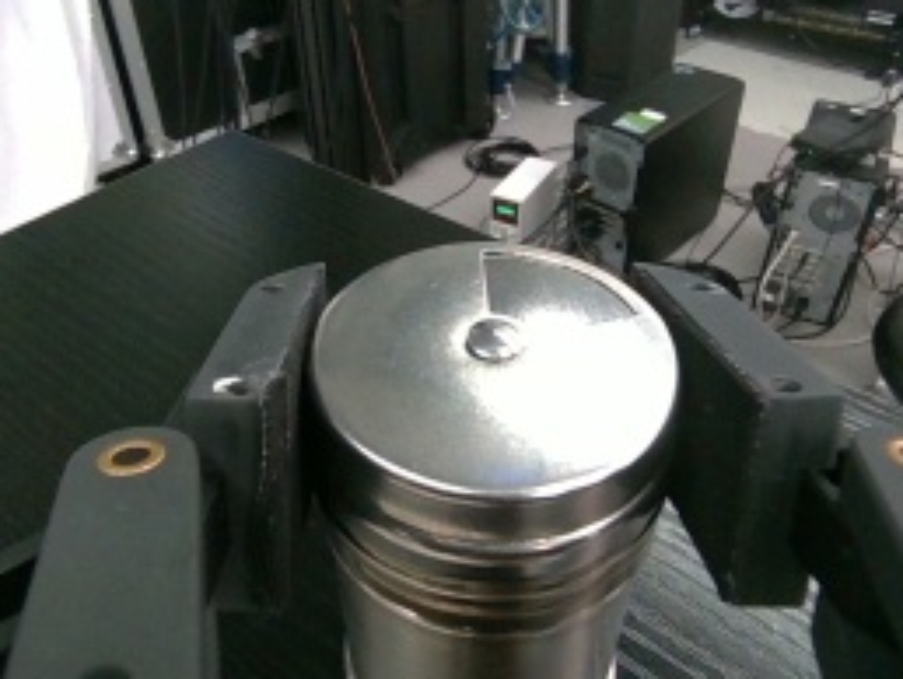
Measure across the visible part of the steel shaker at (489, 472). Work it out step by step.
True size ≈ 3.4 cm
Endpoints: (316, 472), (663, 472)
Size in pixels = 663 - 316 = 347 px
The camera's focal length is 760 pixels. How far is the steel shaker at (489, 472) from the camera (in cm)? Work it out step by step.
Depth = focal length * true size / size in pixels = 760 * 3.4 / 347 = 7.4 cm
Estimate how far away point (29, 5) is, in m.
1.51
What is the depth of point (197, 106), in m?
1.97
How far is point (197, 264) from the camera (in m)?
0.24
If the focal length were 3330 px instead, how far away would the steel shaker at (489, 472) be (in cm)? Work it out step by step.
Depth = focal length * true size / size in pixels = 3330 * 3.4 / 347 = 32.6 cm
